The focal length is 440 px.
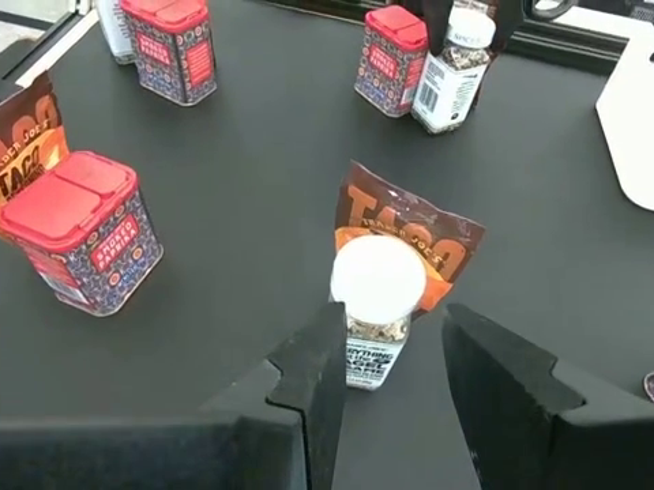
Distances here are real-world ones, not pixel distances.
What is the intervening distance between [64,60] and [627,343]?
57.1 cm

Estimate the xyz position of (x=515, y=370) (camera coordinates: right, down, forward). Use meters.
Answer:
(0.030, 0.020, 0.068)

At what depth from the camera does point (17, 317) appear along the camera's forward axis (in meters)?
0.292

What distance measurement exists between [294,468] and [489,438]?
3.6cm

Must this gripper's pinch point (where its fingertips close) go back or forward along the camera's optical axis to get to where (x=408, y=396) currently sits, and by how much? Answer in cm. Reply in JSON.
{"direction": "forward", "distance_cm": 17.5}

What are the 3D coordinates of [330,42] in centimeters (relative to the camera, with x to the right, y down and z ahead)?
(0.5, -24.1, 52.6)

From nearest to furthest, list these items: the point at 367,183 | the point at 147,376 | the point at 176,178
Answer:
the point at 367,183 → the point at 147,376 → the point at 176,178

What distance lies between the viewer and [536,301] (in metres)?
0.335

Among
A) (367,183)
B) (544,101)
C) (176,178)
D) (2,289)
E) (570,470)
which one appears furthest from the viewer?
(544,101)

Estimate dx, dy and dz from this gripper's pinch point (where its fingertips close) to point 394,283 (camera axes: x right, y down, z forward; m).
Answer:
(0.015, 0.000, 0.100)

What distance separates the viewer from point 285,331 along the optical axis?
303 millimetres

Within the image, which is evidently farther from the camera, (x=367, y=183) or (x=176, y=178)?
(x=176, y=178)

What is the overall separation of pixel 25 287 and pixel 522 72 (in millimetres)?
556

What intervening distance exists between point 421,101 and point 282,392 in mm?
404

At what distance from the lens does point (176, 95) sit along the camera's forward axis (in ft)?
1.395

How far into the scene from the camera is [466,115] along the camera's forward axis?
469 millimetres

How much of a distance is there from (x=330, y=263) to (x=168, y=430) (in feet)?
0.999

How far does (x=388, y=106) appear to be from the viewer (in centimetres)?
44.5

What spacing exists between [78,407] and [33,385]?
31 mm

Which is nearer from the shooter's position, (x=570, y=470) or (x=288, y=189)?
(x=570, y=470)

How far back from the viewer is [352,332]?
219 mm

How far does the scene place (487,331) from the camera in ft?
0.279

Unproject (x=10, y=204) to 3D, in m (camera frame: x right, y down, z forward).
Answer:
(-0.169, -0.022, 0.244)

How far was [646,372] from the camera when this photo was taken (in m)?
0.307

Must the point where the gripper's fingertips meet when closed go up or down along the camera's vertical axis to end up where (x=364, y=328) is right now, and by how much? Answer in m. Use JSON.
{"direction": "down", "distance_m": 0.022}

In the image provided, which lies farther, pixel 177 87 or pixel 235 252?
pixel 177 87

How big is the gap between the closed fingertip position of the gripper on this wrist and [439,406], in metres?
0.201
